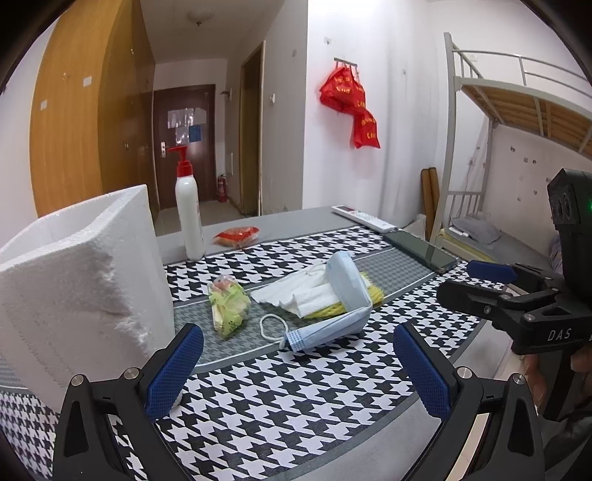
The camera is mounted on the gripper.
**Tell me how far into the scene the point at [420, 300] sits, measured from the camera.**
The camera is 29 cm from the point at [420, 300].

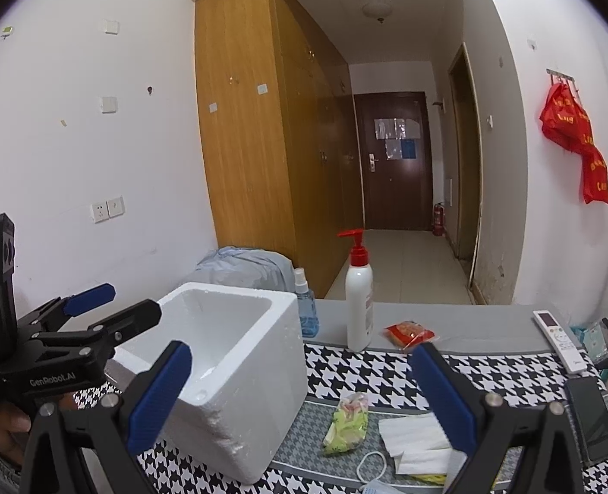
**Tell me how far into the scene the point at [272, 228] sits, measured from the camera.**
The camera is 159 cm from the point at [272, 228].

